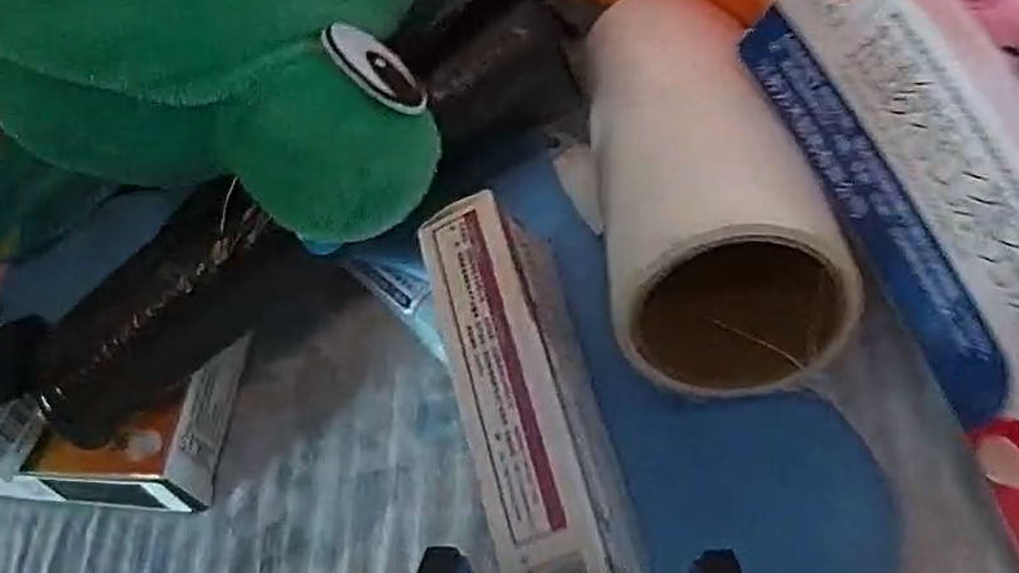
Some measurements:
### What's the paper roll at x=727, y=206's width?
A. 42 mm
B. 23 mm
A

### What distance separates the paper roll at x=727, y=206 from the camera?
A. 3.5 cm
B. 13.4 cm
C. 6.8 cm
B

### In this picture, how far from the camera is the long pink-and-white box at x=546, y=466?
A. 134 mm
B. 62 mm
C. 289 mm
A

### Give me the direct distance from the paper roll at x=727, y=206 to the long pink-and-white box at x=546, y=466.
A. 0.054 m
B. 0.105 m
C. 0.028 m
A

